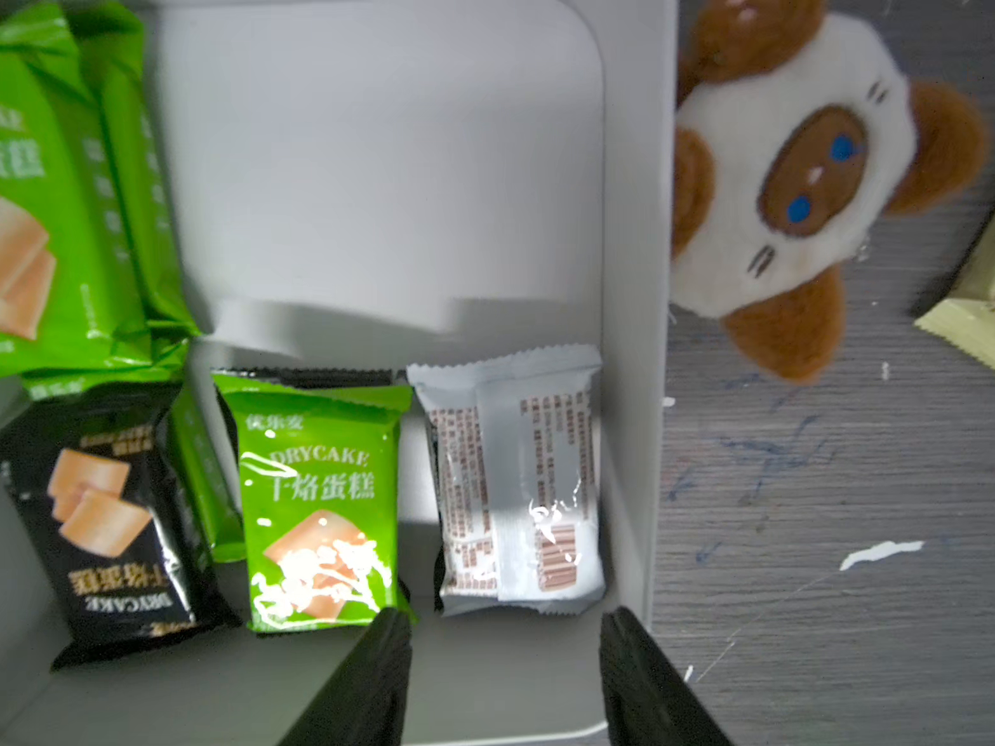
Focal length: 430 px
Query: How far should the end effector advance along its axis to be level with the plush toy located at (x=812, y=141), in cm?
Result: 5.1
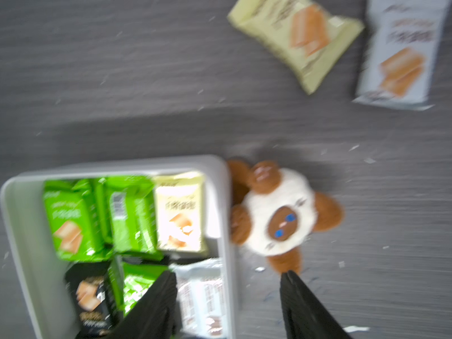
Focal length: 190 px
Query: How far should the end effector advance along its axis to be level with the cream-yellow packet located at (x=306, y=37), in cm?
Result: 11.2
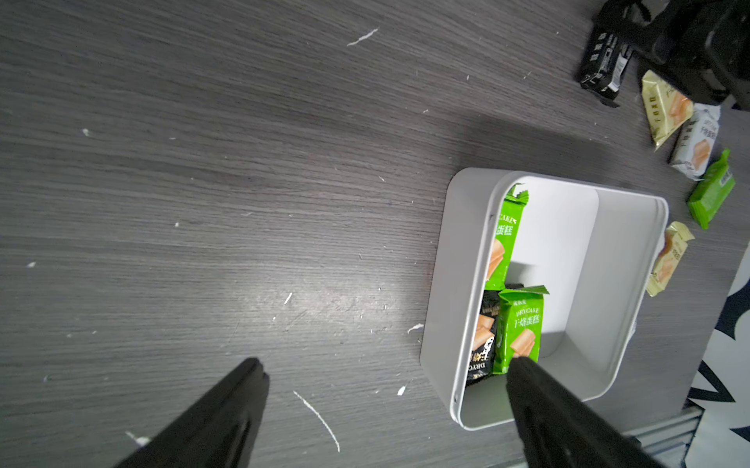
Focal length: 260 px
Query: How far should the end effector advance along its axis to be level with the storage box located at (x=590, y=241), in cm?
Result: 17.8
